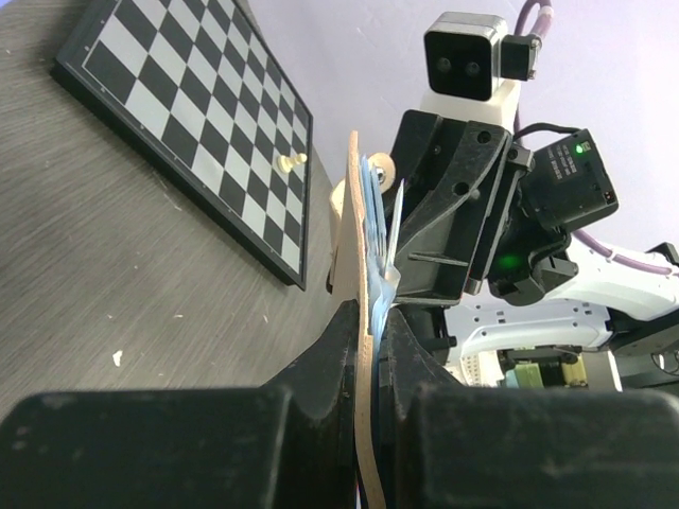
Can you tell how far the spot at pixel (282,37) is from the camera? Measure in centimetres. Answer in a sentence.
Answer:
The camera sees the spot at pixel (282,37) at a depth of 69.6 centimetres.
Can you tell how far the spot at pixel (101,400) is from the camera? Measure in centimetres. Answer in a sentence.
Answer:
The camera sees the spot at pixel (101,400) at a depth of 3.5 centimetres.
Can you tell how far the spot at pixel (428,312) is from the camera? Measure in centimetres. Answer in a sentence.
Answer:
The camera sees the spot at pixel (428,312) at a depth of 54.4 centimetres.
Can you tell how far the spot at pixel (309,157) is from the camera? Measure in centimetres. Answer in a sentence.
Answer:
The camera sees the spot at pixel (309,157) at a depth of 65.5 centimetres.
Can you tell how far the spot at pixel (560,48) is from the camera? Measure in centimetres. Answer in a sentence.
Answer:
The camera sees the spot at pixel (560,48) at a depth of 64.6 centimetres.
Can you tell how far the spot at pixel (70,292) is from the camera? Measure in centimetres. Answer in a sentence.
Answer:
The camera sees the spot at pixel (70,292) at a depth of 29.2 centimetres.
